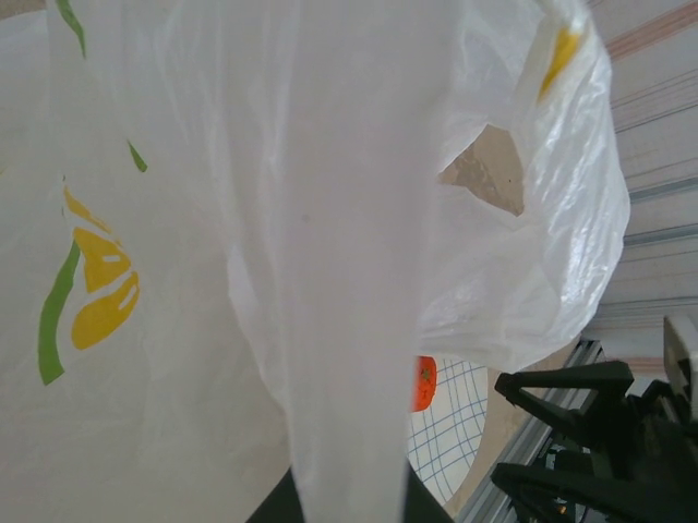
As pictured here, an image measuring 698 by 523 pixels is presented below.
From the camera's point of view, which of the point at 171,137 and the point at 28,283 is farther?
the point at 171,137

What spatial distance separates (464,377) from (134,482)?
338mm

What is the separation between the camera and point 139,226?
272mm

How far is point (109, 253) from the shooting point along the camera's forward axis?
0.258 meters

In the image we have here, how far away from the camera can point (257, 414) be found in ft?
1.005

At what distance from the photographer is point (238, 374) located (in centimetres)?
30.2

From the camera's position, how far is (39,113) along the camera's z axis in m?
0.248

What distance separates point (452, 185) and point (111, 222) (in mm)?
395

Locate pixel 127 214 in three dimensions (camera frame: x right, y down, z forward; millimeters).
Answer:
(-138, -28, 269)

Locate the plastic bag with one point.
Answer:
(327, 272)

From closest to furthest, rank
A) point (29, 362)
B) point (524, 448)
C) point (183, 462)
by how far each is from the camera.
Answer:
point (29, 362) < point (183, 462) < point (524, 448)

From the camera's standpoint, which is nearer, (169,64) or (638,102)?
(169,64)

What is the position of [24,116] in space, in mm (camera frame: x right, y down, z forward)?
(-185, -82, 242)

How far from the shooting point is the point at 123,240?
10.43 inches

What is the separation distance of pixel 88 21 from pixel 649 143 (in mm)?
725

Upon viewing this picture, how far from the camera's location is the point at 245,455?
295 millimetres

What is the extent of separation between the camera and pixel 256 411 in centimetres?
30.6

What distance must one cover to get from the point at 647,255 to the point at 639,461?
56.9cm
